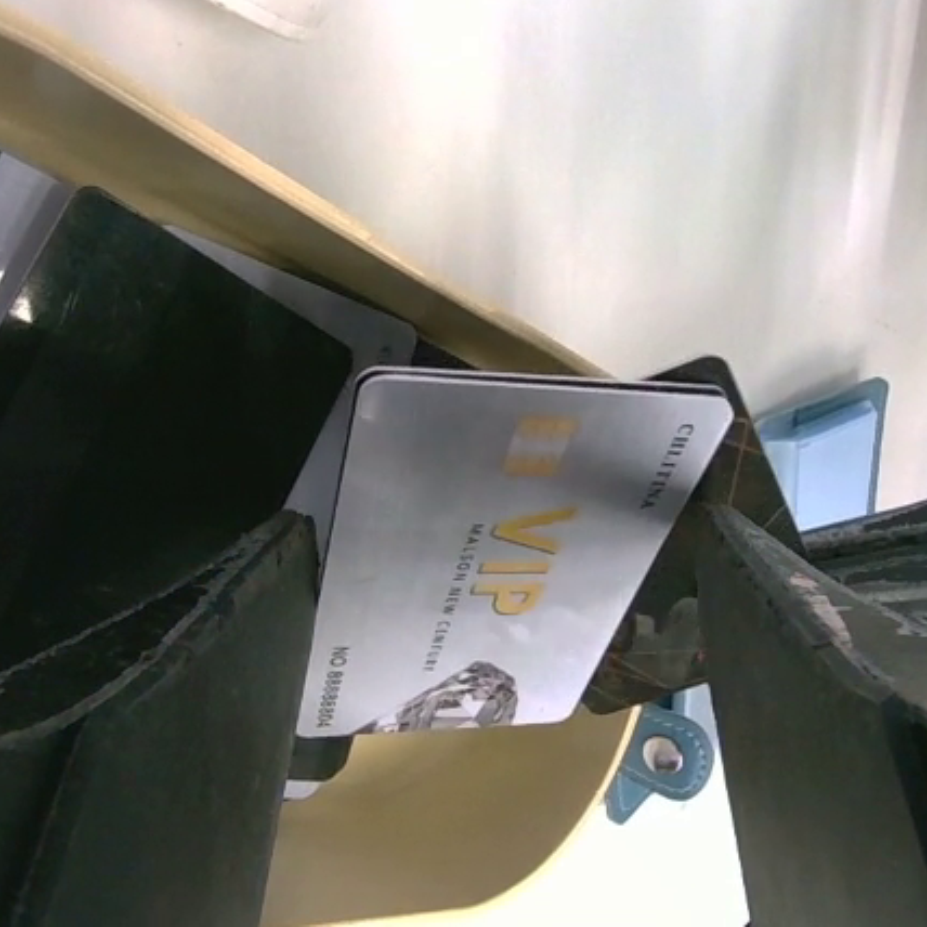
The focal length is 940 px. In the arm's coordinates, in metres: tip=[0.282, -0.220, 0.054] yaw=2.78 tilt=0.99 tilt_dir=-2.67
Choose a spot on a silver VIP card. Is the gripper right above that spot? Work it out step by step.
Silver VIP card: pixel (516, 473)
Going straight down, the gripper lands at: (503, 527)
Gap right in the picture ≈ -0.006 m
Gap up in the picture ≈ 0.012 m
Picture right, in the arm's axes = (cos(yaw), sin(yaw)) = (cos(2.78), sin(2.78)) = (-0.935, 0.354)
Picture up, in the arm's axes = (-sin(yaw), cos(yaw)) = (-0.354, -0.935)
Move = gap right × picture right + gap up × picture up = -0.006 × (-0.935, 0.354) + 0.012 × (-0.354, -0.935) = (0.001, -0.013) m
Goal = tip + move = (0.282, -0.220) + (0.001, -0.013) = (0.283, -0.233) m
Distance to move = √(0.001² + (-0.013)²) = 0.013 m
Lined up (within 0.02 m)? 0.013 < 0.02, so yes
